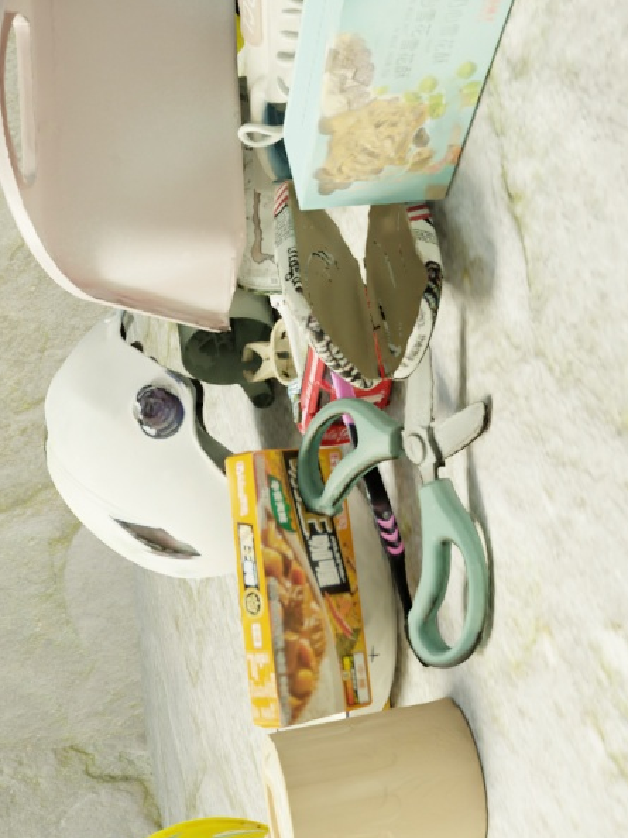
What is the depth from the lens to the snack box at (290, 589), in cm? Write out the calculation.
Edges: (283, 450), (313, 720)
Real span across the line of sight ~ 15.6 cm
Span in pixels = sqrt((313 - 283)**2 + (720 - 450)**2) = 272 px
Focal length ~ 1290 px
Distance = focal length * real span / span in pixels = 1290 * 15.6 / 272 = 74.0 cm
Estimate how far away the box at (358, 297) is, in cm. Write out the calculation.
Edges: (371, 207), (370, 387)
Real span across the line of sight ~ 9.0 cm
Span in pixels = sqrt((371 - 370)**2 + (387 - 207)**2) = 180 px
Distance = focal length * real span / span in pixels = 1290 * 9.0 / 180 = 64.5 cm
